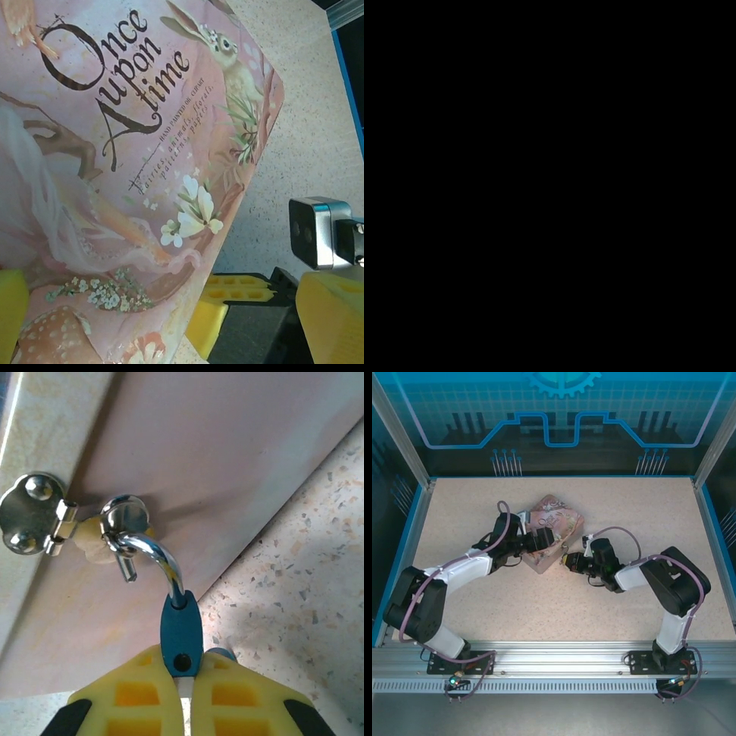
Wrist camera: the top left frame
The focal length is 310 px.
how much to move the arm left or right and up or down so it lines up with the pink tin located at 101,144
(in cm) Leave out the unit. Use signs: + is right and down.
[-2.4, -2.8]
Forward gap along the approach axis between gripper tips and the pink tin located at 101,144? (in cm) Leave out the unit.
4.8
